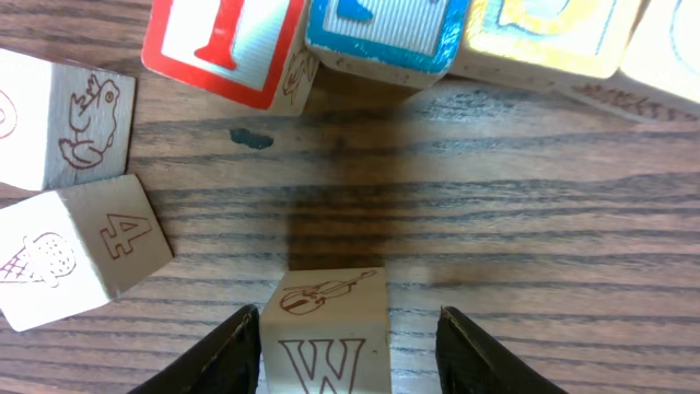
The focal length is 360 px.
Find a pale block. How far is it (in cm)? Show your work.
Position in the image: (67, 100)
Edge pixels: (67, 60), (67, 185)
Size in the image = 185 - 60 = 125 px
Physical size ≈ 3.0 cm
Distance = focal length * physical size / size in the image = 360 * 3.0 / 125 = 8.6 cm
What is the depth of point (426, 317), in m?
0.112
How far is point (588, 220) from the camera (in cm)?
10.2
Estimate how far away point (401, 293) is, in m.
0.112
